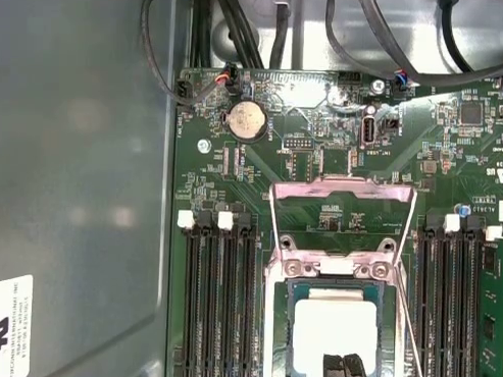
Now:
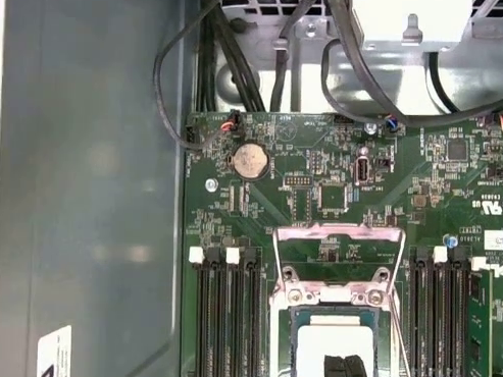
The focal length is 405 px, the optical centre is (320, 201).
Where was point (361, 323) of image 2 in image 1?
[364, 297]
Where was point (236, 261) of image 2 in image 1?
[229, 227]
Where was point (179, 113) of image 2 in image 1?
[170, 65]
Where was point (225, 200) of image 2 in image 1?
[219, 162]
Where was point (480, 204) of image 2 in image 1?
[494, 172]
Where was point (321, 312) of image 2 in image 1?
[321, 285]
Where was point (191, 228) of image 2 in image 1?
[181, 193]
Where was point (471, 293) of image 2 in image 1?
[485, 267]
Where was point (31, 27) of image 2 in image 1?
out of view
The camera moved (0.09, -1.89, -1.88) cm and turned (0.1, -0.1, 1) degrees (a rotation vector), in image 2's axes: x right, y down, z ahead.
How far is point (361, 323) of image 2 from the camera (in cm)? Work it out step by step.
In image 1: (364, 297)
Lens distortion: small
Without the rotation = (364, 297) rotated by (-0.1, 0.1, -1) degrees = (366, 297)
Shift in y = 297 - 323 = -26 px
Pixels from centre = 297 - 201 = 96 px
Depth = (focal length · move down - pixels from centre · move ahead) / shift = (405 · (-1.89) - 96 · (-1.88)) / (-26) = (-765.45 - (-180.48)) / (-26) = -584.97 / (-26) = 22.5 cm
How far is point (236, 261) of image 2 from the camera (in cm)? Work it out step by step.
In image 1: (229, 227)
Lens distortion: small
Without the rotation = (229, 227) rotated by (-0.1, 0.1, -1) degrees = (230, 229)
Shift in y = 229 - 261 = -32 px
Pixels from centre = 229 - 201 = 28 px
Depth = (focal length · move down - pixels from centre · move ahead) / shift = (405 · (-1.89) - 28 · (-1.88)) / (-32) = (-765.45 - (-52.64)) / (-32) = -712.81 / (-32) = 22.3 cm
